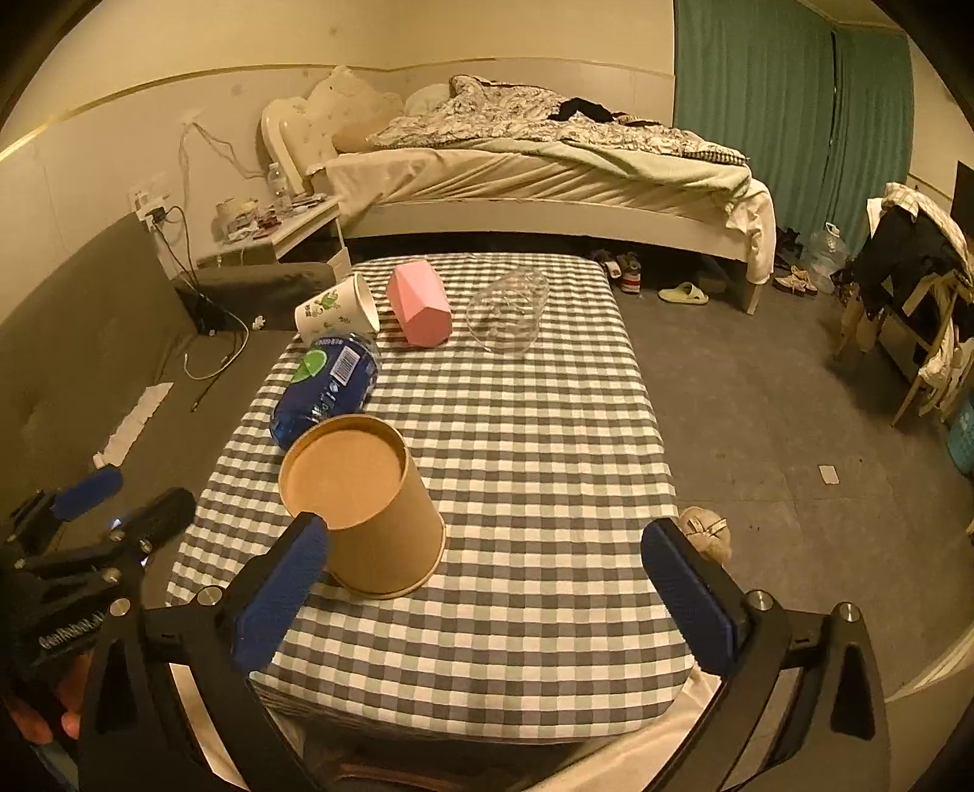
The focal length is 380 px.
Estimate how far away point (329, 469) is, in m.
0.190
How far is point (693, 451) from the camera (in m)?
0.908
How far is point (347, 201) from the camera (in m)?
1.301
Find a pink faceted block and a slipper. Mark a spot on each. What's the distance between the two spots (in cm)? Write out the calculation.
Pink faceted block: pixel (420, 306), depth ≈ 35.7 cm
Slipper: pixel (685, 292), depth ≈ 143.7 cm
Difference across the image ≈ 102.7 cm
Depth difference = 143.7 - 35.7 = 108.0 cm
Total distance = sqrt(difference across the image^2 + depth difference^2) = sqrt(102.7^2 + 108.0^2) = 149.0 cm
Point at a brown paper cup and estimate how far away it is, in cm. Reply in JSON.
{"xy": [350, 471], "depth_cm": 19.0}
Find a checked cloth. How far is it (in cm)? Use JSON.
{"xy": [539, 630], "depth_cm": 19.6}
